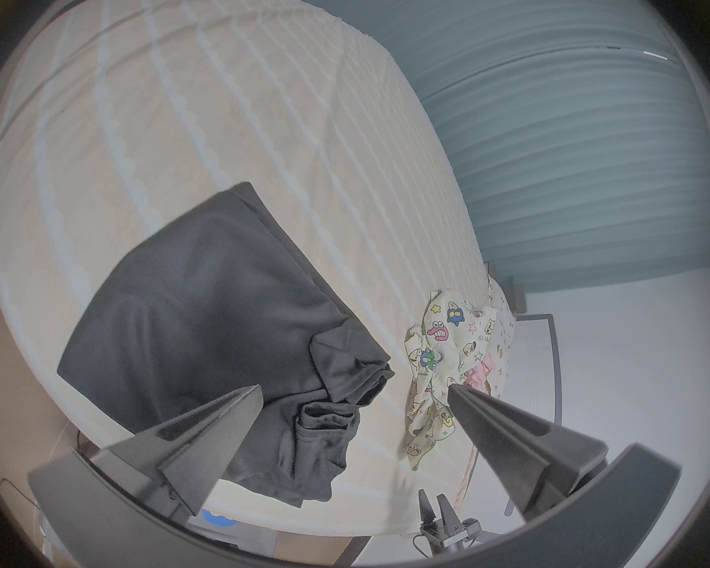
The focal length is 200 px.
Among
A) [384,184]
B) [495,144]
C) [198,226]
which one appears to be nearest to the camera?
[198,226]

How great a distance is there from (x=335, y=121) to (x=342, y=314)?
0.32 m

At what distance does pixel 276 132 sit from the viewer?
210 mm

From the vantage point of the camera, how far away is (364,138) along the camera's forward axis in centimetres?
35.0

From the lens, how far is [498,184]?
113.4cm

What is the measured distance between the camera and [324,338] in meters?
0.21

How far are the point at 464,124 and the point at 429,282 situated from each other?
126.1 centimetres

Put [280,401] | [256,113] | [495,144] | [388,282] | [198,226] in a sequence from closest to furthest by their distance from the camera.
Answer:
[198,226]
[280,401]
[256,113]
[388,282]
[495,144]

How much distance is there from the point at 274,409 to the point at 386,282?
9.85 inches

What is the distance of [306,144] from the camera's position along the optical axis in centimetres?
24.4

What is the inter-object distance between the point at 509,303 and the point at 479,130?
4.221ft

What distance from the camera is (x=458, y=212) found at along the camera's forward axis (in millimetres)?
865

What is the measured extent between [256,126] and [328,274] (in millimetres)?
203

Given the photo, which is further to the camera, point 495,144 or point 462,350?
point 495,144

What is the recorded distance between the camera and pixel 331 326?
0.707 feet

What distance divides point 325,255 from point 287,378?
5.80 inches

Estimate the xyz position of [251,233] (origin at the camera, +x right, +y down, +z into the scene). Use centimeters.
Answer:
(-8.7, -4.3, 15.7)

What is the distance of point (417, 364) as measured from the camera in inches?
14.17

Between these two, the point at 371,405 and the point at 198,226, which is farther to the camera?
the point at 371,405

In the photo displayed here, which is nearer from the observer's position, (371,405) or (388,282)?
(371,405)

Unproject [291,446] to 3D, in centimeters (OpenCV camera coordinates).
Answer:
(-6.2, 15.9, 15.9)

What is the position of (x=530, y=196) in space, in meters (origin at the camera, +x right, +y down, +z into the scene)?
(1.190, -0.600, 1.053)

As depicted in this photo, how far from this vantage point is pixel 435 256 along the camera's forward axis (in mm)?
524
